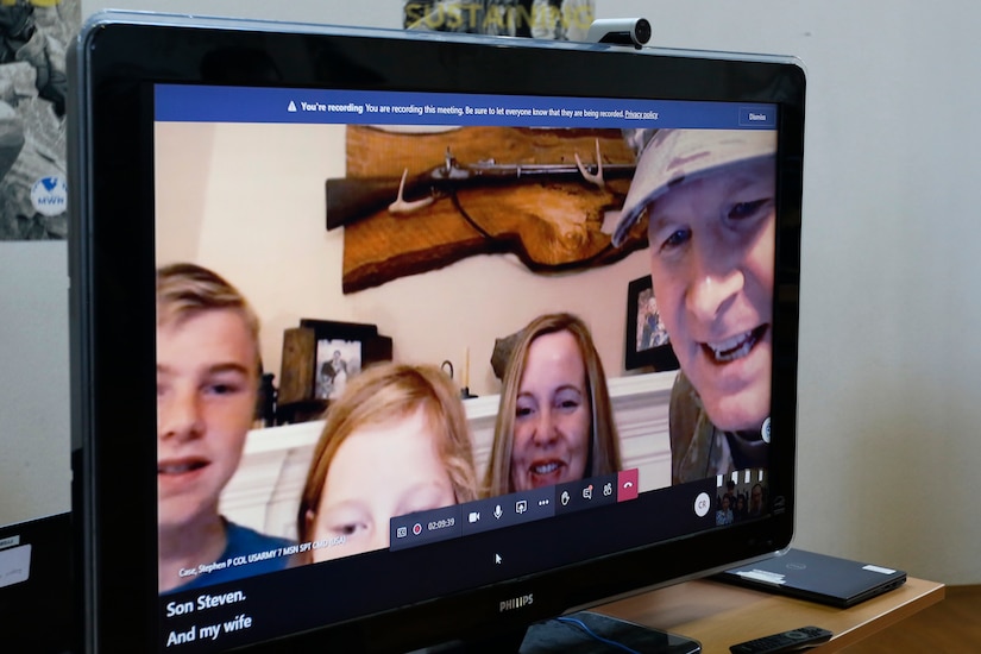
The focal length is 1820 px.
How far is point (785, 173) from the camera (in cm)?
263.0
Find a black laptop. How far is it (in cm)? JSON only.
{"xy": [816, 578], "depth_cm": 279.5}
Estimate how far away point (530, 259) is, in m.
2.326
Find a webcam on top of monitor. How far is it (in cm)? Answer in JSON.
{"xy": [620, 31], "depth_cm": 241.0}
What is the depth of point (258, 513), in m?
2.093
